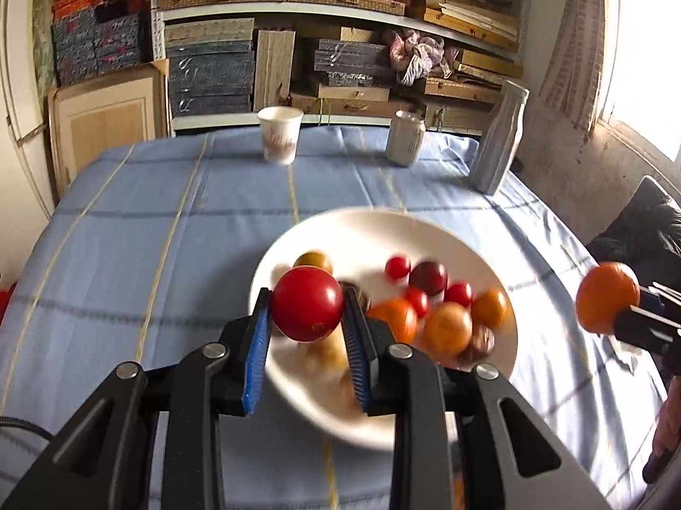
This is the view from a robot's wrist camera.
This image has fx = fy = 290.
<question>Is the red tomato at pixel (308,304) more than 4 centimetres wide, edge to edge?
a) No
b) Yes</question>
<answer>a) No</answer>
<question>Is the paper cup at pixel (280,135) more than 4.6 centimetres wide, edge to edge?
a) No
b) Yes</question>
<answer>b) Yes</answer>
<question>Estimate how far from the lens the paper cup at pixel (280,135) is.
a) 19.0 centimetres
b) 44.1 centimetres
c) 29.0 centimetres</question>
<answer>b) 44.1 centimetres</answer>
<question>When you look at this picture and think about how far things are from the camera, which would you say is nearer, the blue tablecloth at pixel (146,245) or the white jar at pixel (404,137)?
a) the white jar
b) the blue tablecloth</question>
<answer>b) the blue tablecloth</answer>
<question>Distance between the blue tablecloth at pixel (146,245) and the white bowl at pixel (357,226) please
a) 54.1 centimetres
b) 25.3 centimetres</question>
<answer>b) 25.3 centimetres</answer>
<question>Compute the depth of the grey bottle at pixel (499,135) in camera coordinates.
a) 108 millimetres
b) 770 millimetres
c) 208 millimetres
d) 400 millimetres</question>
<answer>d) 400 millimetres</answer>
